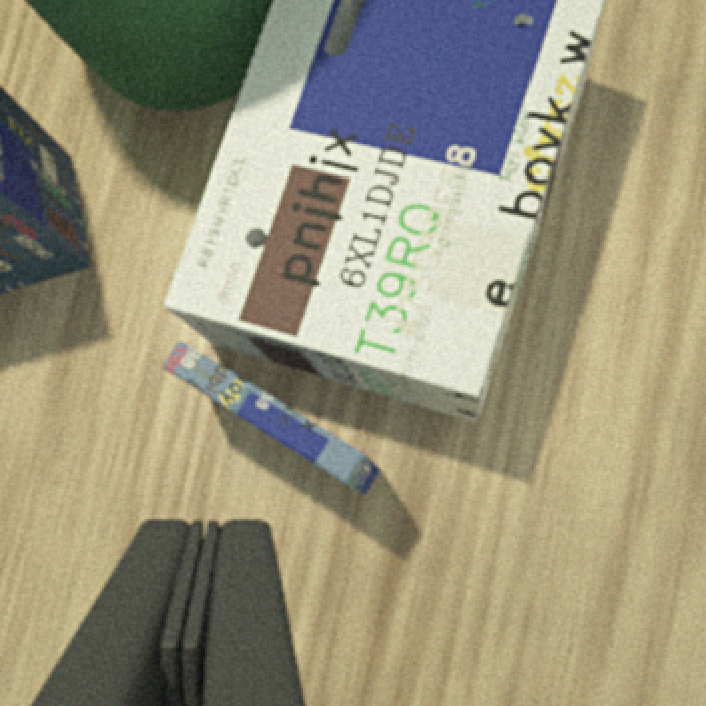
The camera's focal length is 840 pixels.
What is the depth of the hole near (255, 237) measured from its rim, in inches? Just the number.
0.4
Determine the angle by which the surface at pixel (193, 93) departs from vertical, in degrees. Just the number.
5
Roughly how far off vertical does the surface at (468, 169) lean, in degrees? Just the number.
90
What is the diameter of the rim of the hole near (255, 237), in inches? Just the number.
0.3
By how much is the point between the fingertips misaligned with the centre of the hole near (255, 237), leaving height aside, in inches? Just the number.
3.8
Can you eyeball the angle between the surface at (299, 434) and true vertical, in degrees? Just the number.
90
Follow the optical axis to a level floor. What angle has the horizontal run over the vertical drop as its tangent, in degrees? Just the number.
16
